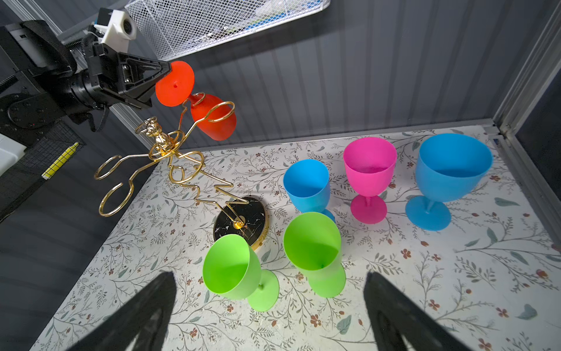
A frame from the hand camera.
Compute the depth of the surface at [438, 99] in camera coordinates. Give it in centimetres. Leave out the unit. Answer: 50.7
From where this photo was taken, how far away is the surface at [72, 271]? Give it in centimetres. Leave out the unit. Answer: 64.9
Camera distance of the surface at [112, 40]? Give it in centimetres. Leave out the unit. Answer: 33.0
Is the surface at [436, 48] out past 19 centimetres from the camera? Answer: yes
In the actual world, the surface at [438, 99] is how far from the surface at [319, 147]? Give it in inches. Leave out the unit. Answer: 12.6
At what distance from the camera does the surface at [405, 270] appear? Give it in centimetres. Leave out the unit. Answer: 36.1
